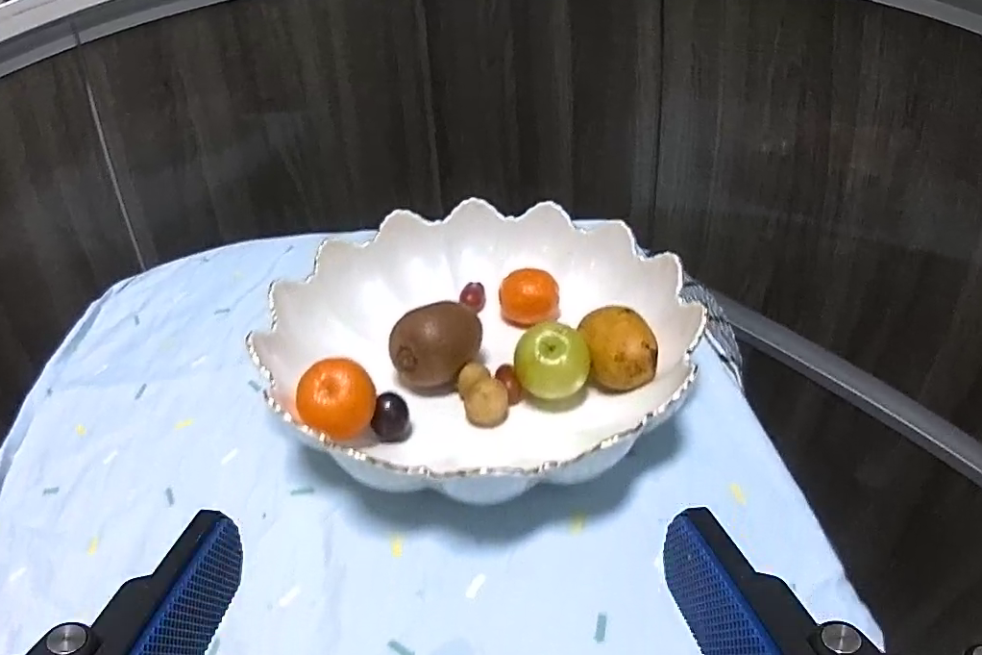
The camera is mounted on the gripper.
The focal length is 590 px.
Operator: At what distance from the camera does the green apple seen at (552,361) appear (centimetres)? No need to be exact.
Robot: about 35 centimetres
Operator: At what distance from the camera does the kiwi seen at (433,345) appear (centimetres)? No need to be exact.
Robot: about 37 centimetres
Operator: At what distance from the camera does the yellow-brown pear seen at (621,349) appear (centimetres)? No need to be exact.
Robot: about 35 centimetres
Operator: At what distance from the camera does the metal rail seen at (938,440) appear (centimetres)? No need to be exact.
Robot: about 39 centimetres
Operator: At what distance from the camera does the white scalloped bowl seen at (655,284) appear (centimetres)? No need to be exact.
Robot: about 39 centimetres
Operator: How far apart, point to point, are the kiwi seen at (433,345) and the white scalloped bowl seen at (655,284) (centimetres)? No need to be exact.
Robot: about 16 centimetres
